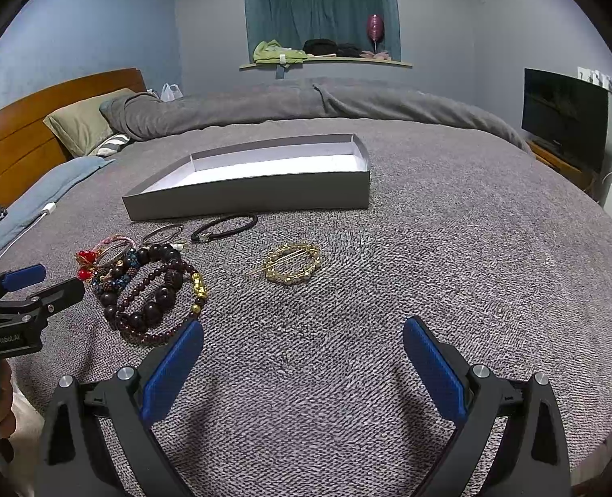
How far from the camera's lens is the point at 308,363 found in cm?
12.7

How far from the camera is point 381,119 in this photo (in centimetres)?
71.2

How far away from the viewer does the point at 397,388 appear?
0.110 metres

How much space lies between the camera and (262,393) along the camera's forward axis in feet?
0.376

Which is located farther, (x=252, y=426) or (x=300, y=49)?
(x=300, y=49)

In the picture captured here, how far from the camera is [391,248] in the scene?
0.175 m

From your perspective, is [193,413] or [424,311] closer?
[193,413]

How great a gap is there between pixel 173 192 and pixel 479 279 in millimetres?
295

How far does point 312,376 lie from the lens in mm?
121

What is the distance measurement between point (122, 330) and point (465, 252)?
26.6cm

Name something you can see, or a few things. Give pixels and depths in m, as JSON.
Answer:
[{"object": "gold hair clip", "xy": [291, 263], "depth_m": 0.170}]

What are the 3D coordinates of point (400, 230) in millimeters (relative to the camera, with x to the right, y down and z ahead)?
(76, -15, 190)

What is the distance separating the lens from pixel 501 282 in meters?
0.149

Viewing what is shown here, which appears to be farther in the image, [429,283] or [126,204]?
[126,204]

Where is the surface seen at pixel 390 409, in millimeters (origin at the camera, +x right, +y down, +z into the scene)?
(43, 82, 102)

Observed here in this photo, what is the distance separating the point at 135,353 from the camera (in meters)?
0.124

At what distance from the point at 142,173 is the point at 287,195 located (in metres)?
0.451

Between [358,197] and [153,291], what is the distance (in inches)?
7.50
